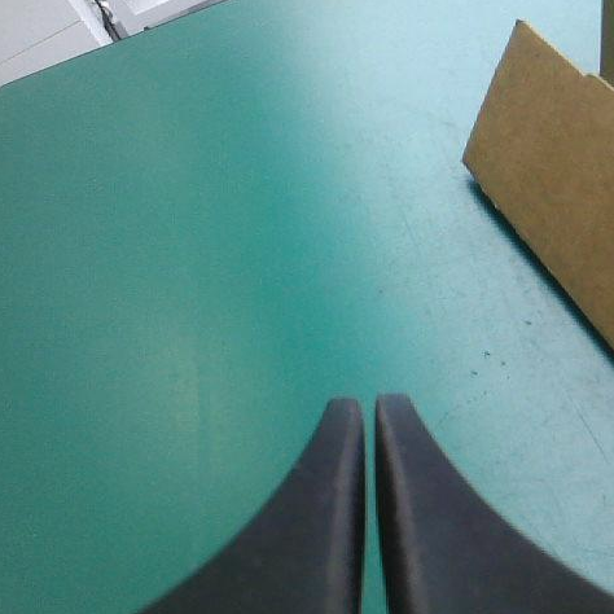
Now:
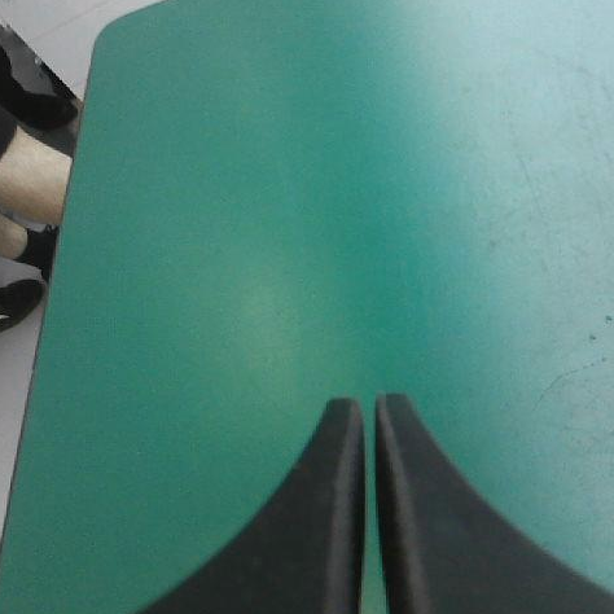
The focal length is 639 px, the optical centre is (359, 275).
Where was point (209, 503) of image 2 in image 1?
[113, 579]
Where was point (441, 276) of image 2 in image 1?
[334, 326]
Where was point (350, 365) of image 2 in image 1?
[251, 422]
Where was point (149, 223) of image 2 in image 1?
[40, 294]
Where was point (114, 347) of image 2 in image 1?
[7, 427]
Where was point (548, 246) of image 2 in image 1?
[430, 290]
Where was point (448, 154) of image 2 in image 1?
[335, 208]
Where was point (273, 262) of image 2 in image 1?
[171, 324]
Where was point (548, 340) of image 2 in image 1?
[436, 379]
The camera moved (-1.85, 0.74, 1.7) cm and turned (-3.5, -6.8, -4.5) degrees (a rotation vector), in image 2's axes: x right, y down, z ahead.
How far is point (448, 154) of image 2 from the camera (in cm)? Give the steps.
Match in image 1: (335, 208)
Lens distortion: small
Corrected for the turn = (335, 208) rotated by (3.5, 6.8, 4.5) degrees = (418, 169)
Shift in x = 418 - 448 = -30 px
Pixels from centre = 418 - 359 = 59 px
Depth = (focal length * move right - pixels from centre * move ahead) / shift = (639 * (-1.85) - 59 * 1.7) / (-30) = (-1182.15 - 100.3) / (-30) = -1282.45 / (-30) = 42.7 cm
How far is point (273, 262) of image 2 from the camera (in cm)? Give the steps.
Match in image 1: (171, 324)
Lens distortion: small
Corrected for the turn = (171, 324) rotated by (3.5, 6.8, 4.5) degrees = (250, 273)
Shift in x = 250 - 273 = -23 px
Pixels from centre = 250 - 359 = -109 px
Depth = (focal length * move right - pixels from centre * move ahead) / shift = (639 * (-1.85) - (-109) * 1.7) / (-23) = (-1182.15 - (-185.3)) / (-23) = -996.85 / (-23) = 43.3 cm
